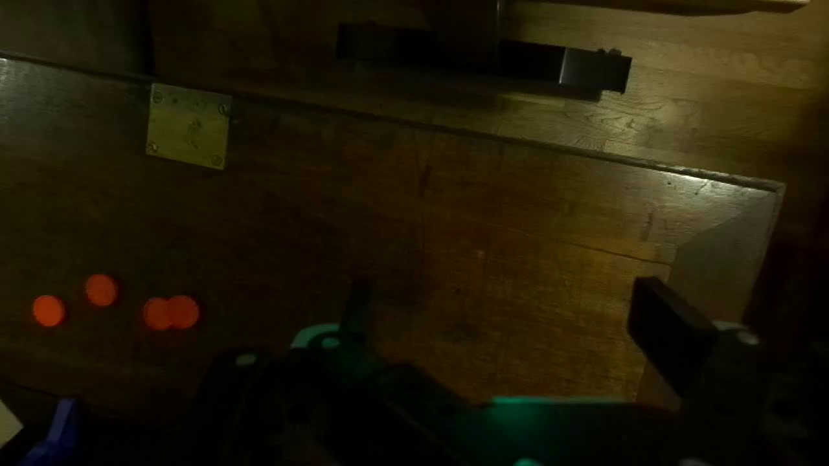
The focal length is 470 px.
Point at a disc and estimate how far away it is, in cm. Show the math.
Location: (101, 290)
Edges: (101, 274), (101, 306)
Apparent size = 306 - 274 = 32 px
True size ≈ 3.2 cm
Distance = focal length × true size / apparent size = 470 × 3.2 / 32 = 47.0 cm
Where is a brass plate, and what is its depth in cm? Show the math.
Location: (188, 126)
Edges: (181, 162), (194, 89)
Apparent size = √((194 - 181)² + (162 - 89)²) = 74 px
True size ≈ 6.6 cm
Distance = focal length × true size / apparent size = 470 × 6.6 / 74 = 41.9 cm
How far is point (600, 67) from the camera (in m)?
0.976
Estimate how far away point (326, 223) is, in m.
0.420
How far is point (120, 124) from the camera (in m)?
0.441
